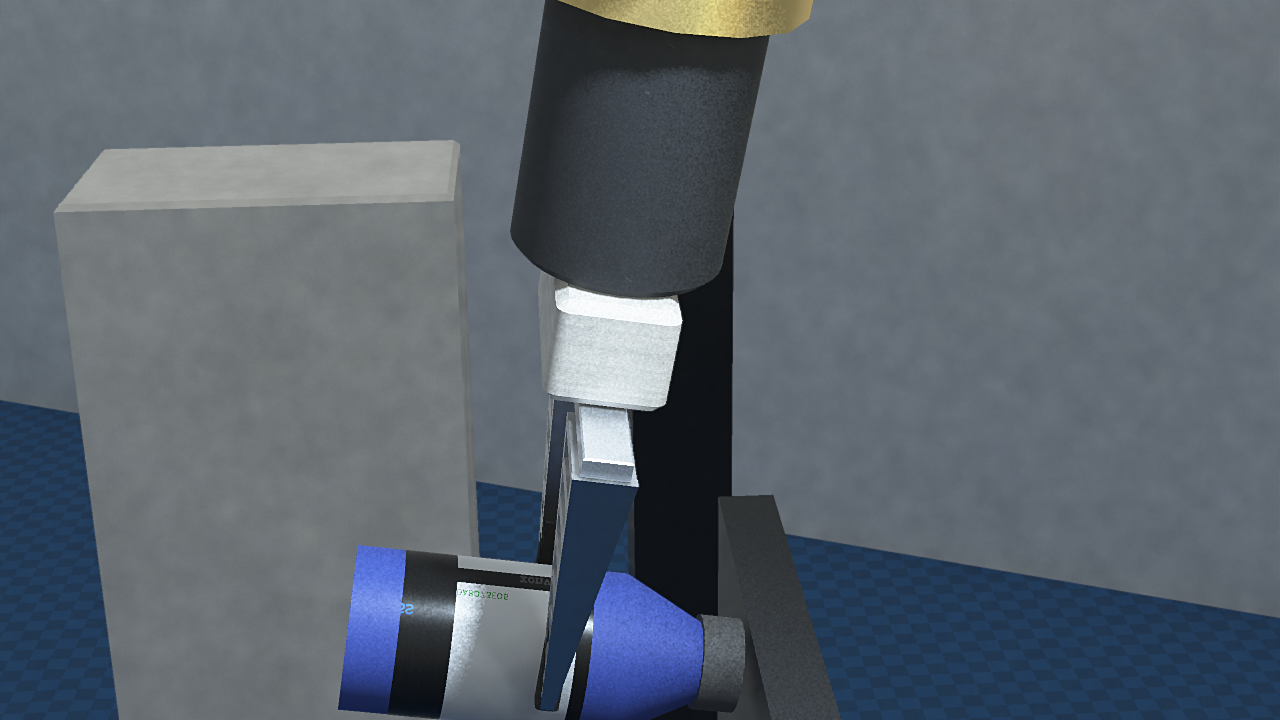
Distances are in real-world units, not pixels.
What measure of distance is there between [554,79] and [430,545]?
80.5 cm

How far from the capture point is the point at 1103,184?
233.6 centimetres

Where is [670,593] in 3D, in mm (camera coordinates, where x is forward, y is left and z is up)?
(1377, -23, -172)

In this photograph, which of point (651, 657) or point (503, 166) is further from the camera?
point (503, 166)

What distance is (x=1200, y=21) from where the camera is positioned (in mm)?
2224

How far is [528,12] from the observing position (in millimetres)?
2562

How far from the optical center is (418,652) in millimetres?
558

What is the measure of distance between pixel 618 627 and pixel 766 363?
80.49 inches

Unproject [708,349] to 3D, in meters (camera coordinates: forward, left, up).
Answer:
(1.309, -0.048, 0.007)

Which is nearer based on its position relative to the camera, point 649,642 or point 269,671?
point 649,642

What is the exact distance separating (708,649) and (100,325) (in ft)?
2.350

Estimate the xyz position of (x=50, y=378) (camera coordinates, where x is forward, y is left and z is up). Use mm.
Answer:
(3135, 991, -31)

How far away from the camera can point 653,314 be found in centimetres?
50.0

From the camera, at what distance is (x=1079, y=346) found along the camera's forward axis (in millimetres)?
2419

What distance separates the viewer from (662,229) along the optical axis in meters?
0.494

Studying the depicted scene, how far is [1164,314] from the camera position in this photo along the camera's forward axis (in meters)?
2.362

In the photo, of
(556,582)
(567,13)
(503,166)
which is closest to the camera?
(567,13)

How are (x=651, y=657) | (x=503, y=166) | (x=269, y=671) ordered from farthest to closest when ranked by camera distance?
1. (x=503, y=166)
2. (x=269, y=671)
3. (x=651, y=657)

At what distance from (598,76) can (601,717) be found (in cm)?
20.6

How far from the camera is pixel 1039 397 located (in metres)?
2.464

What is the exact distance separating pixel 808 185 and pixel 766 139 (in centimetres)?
8.3

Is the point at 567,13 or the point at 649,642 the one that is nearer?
the point at 567,13

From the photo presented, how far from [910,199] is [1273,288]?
1.529 feet
